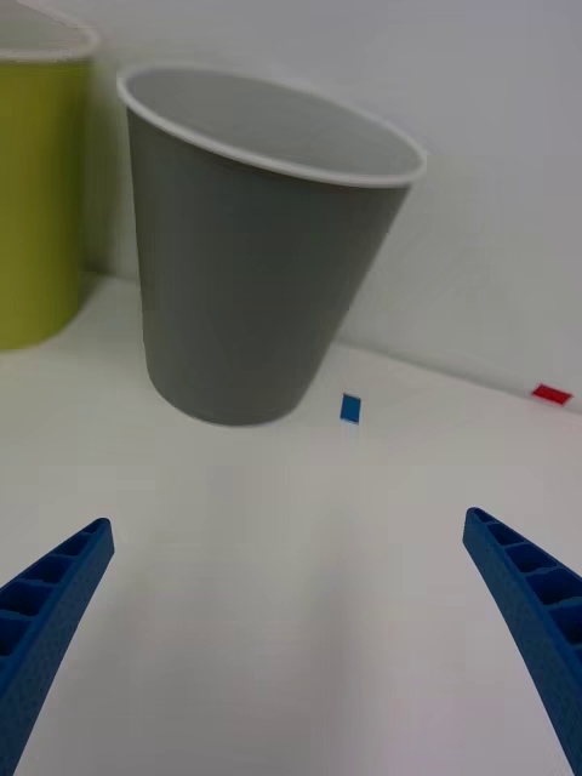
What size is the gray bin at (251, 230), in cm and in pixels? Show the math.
True span ~ 26.7 cm
Edges: (267, 82), (299, 399)
Span in the image = sqrt((299 - 267)**2 + (399 - 82)**2) = 319 px
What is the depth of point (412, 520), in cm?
39.1
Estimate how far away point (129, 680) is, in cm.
26.2
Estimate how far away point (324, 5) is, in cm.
34.8
